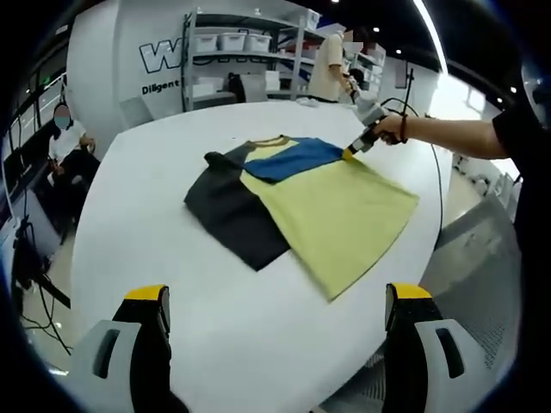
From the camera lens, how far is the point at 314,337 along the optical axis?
15.7 cm

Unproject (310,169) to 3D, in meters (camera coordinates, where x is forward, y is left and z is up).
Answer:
(0.414, -0.072, 0.085)

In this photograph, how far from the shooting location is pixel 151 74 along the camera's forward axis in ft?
4.797

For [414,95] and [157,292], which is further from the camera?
[414,95]

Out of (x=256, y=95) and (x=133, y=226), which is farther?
(x=256, y=95)

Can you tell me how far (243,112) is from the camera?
82.4 centimetres

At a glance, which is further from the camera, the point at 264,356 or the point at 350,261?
the point at 350,261

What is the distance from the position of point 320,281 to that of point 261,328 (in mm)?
93

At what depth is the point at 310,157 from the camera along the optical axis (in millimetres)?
453

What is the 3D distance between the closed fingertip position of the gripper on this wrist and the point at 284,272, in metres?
0.101

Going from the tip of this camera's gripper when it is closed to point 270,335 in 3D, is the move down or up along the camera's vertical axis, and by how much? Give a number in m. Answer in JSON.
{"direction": "down", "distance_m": 0.086}

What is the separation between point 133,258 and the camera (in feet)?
0.646

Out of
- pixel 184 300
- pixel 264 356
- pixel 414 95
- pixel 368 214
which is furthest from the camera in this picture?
pixel 414 95

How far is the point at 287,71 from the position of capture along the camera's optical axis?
262.1 cm

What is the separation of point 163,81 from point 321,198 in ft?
8.768

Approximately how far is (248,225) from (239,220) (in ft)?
0.054

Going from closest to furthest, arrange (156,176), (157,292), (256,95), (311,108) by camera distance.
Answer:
1. (157,292)
2. (156,176)
3. (311,108)
4. (256,95)

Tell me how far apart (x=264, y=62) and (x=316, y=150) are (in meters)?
2.941

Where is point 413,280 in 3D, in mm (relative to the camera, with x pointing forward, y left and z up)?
(211, -209, -115)

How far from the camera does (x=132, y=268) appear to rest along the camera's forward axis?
7.31 inches

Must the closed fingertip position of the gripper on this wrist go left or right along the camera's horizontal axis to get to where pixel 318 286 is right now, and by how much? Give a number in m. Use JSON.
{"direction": "right", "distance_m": 0.050}

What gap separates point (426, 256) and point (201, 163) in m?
0.522

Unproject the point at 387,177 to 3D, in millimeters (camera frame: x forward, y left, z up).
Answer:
(441, -302, 80)

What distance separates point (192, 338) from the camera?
141 mm

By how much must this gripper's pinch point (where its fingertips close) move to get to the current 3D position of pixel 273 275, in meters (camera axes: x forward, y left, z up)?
(0.090, 0.005, -0.035)

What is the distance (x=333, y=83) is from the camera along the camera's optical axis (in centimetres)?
132.9

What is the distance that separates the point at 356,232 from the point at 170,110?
107.01 inches
